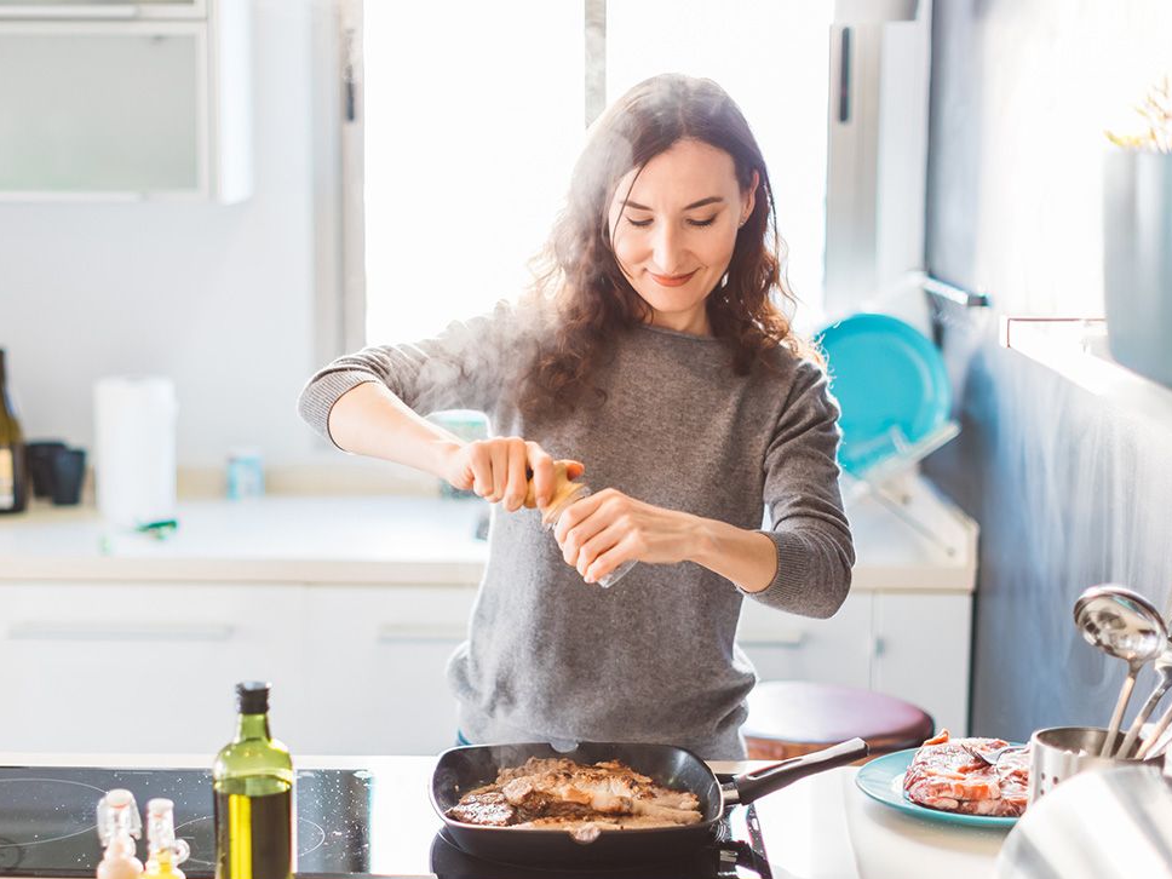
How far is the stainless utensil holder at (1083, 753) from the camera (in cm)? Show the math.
Opposite edges: (1029, 797), (1164, 760)
Real size ≈ 12.5 cm
Size in the image = √((1164 − 1029)² + (797 − 760)²) = 140 px
Focal length ≈ 1690 px
Distance from the camera = focal length × real size ÷ size in the image = 1690 × 12.5 ÷ 140 = 150.9 cm
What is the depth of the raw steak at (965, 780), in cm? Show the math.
Opposite edges: (907, 767), (1029, 785)
Real size ≈ 12.2 cm
Size in the image = √((1029 − 907)² + (785 − 767)²) = 123 px
Distance from the camera = focal length × real size ÷ size in the image = 1690 × 12.2 ÷ 123 = 167.6 cm
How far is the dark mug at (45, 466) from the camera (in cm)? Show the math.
Opposite edges: (49, 439), (37, 499)
Real size ≈ 12.1 cm
Size in the image = √((49 − 37)² + (499 − 439)²) = 61 px
Distance from the camera = focal length × real size ÷ size in the image = 1690 × 12.1 ÷ 61 = 335.2 cm
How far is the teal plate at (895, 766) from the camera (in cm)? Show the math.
Opposite edges: (866, 762), (1012, 826)
Real size ≈ 16.3 cm
Size in the image = √((1012 − 866)² + (826 − 762)²) = 159 px
Distance from the camera = focal length × real size ÷ size in the image = 1690 × 16.3 ÷ 159 = 173.3 cm
